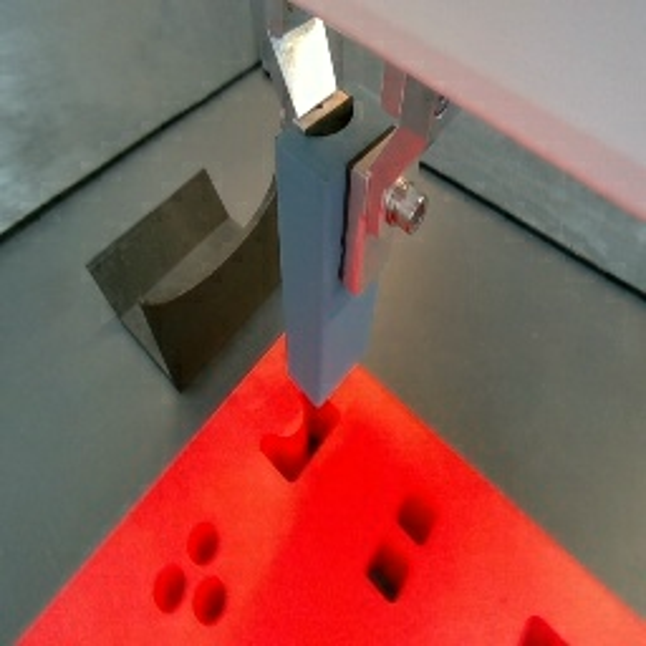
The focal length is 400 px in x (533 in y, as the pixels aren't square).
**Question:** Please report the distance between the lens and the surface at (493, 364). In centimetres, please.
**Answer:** 29.5 centimetres

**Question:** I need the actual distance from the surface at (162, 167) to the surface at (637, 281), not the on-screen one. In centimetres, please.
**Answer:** 45.1 centimetres

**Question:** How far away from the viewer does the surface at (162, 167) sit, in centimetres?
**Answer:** 42.2 centimetres

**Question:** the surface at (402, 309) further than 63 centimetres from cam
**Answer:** No

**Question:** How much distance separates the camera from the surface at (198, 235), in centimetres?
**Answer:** 35.2 centimetres

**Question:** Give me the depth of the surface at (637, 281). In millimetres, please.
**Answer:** 322 millimetres

